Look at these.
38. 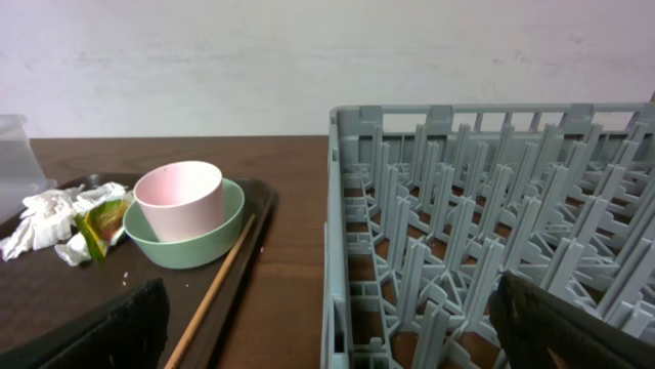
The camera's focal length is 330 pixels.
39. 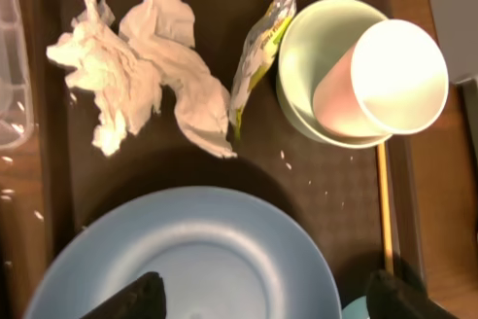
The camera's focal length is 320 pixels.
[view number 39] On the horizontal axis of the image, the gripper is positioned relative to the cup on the left.
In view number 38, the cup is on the left.
